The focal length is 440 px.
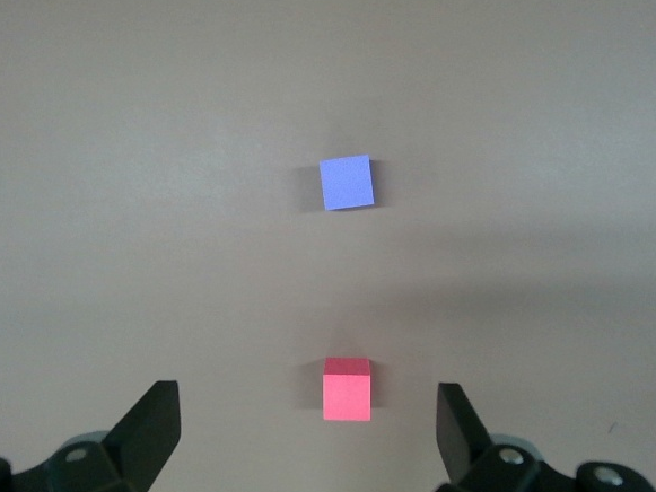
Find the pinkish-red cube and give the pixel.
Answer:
(346,388)

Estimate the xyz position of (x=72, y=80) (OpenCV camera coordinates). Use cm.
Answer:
(-34.3, -22.2, 58.7)

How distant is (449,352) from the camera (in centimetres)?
60.7

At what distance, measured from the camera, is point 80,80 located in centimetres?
58.6

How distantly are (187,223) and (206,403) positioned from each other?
0.845 feet

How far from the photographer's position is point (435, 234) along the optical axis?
591 millimetres

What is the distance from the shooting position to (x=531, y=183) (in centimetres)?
57.9

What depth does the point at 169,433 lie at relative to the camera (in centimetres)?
14.6

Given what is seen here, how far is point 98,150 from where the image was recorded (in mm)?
595

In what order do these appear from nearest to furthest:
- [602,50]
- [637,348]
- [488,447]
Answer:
1. [488,447]
2. [602,50]
3. [637,348]

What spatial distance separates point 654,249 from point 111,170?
0.747 m

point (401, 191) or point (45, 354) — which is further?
point (45, 354)

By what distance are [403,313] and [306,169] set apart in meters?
0.237

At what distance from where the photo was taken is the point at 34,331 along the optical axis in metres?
0.625

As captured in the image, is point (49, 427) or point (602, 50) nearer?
point (602, 50)

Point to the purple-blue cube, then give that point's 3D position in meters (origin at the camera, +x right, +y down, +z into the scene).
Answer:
(346, 183), at (0.022, -0.076, 0.532)

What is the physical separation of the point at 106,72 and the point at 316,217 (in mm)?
341

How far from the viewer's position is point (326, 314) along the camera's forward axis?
608 millimetres

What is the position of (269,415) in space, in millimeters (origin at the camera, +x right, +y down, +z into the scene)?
(-84, 243, 627)
